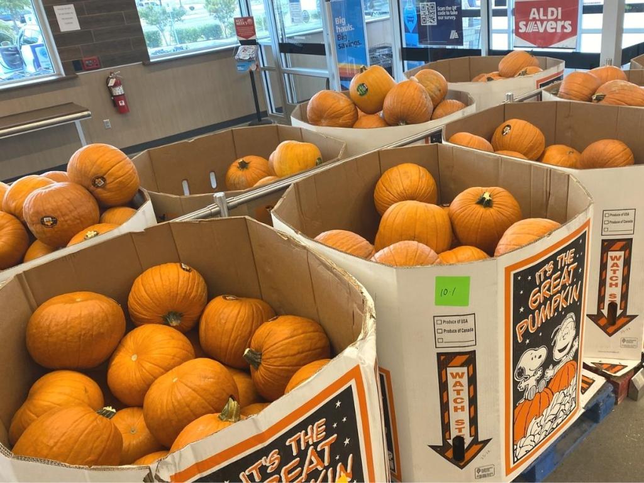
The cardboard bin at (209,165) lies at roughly 392.3 cm from the camera.
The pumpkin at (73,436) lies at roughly 184.3 cm from the camera.
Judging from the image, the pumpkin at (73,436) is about 25.5 cm long.
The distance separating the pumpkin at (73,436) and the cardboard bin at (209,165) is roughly 225.3 cm.
